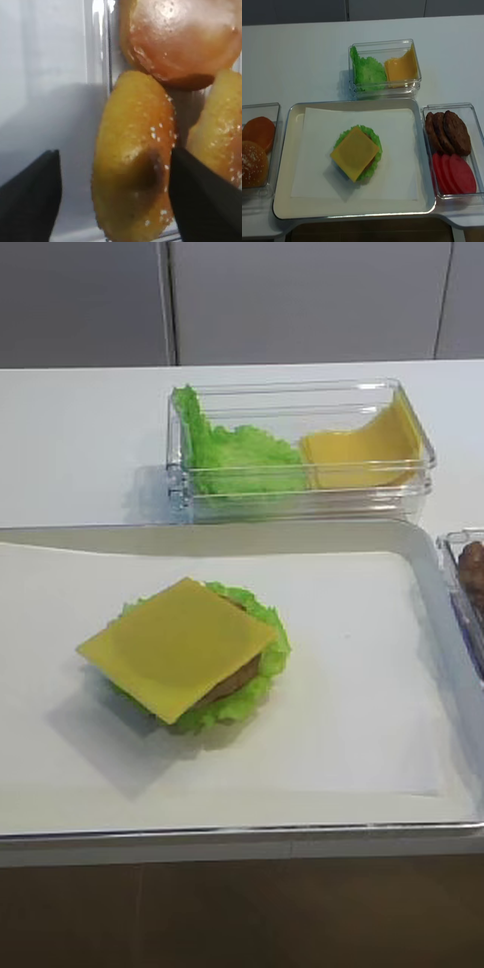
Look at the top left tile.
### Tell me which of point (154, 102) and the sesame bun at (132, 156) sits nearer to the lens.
the sesame bun at (132, 156)

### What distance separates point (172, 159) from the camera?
11.8 cm

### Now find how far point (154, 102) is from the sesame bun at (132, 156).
3.4 cm

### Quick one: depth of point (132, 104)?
13.3 cm

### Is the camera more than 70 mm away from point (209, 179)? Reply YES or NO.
YES

